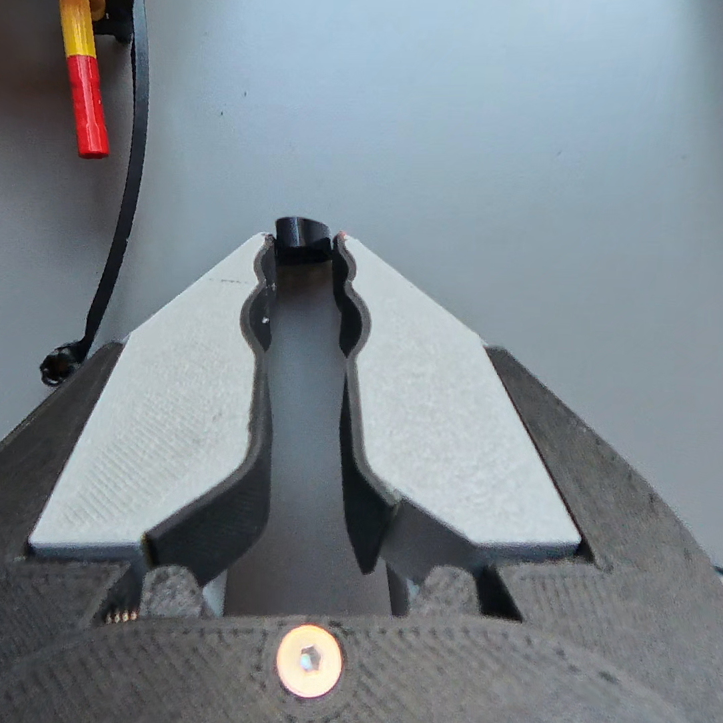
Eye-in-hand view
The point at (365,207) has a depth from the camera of 155 mm.
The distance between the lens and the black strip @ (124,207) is 130 mm.
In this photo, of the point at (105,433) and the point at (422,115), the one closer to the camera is the point at (105,433).
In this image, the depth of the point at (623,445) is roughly 163 mm.
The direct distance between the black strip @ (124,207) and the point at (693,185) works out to 164 mm.
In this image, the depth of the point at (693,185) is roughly 165 mm.
